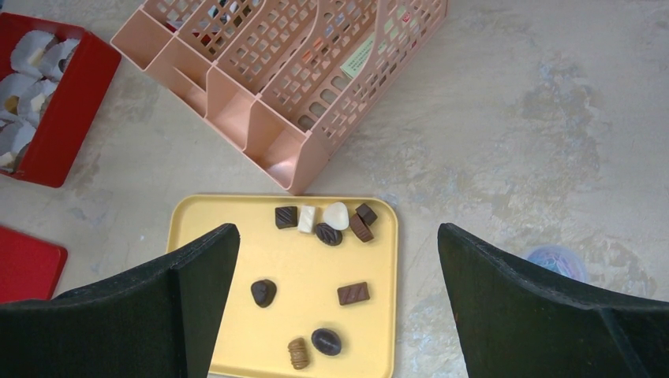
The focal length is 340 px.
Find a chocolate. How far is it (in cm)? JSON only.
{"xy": [354, 293], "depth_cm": 39.3}
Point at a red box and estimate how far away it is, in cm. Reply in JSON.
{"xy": [45, 165], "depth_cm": 50.3}
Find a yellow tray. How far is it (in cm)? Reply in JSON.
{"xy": [284, 255], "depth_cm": 43.3}
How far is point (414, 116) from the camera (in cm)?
44.0
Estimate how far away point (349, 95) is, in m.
0.386
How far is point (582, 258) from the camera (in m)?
0.366
